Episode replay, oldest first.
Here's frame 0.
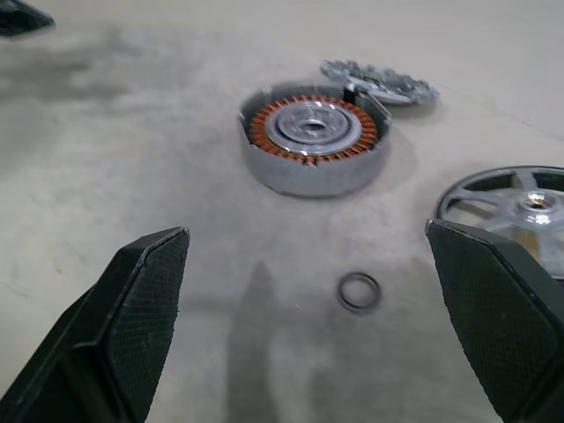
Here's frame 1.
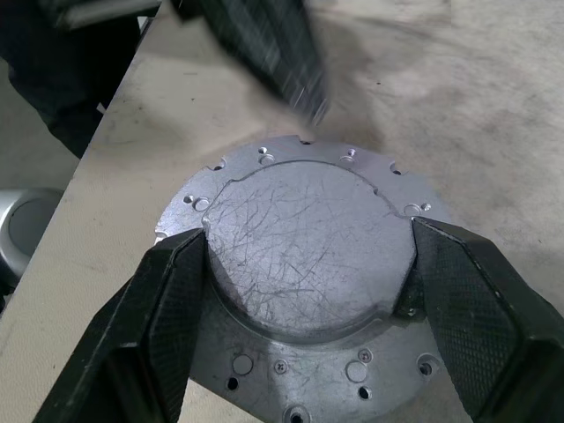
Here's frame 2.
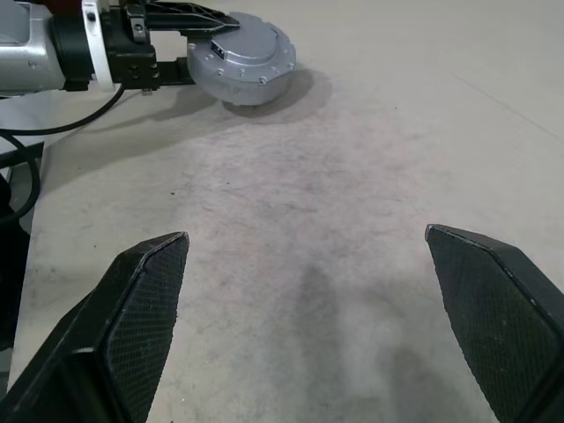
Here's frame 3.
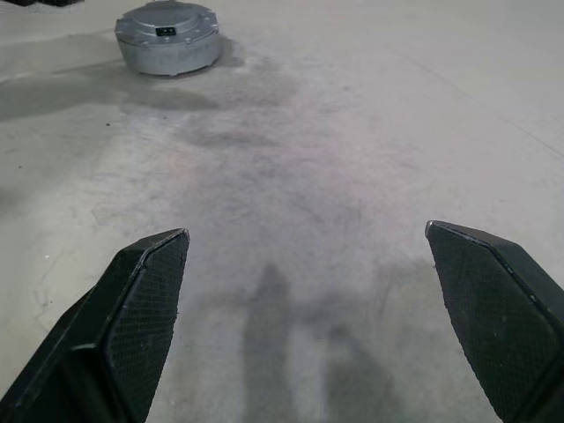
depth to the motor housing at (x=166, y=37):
11.6 in
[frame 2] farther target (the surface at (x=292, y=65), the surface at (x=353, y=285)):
the surface at (x=292, y=65)
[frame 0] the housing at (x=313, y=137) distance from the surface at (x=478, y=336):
6.6 in
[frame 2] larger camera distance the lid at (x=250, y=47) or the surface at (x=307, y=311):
the lid at (x=250, y=47)
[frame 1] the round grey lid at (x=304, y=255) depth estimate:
3.7 in
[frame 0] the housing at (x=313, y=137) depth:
8.8 in
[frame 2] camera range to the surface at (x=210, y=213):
10.1 in
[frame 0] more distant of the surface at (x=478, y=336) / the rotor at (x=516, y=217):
the rotor at (x=516, y=217)
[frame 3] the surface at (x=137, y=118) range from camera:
10.8 in
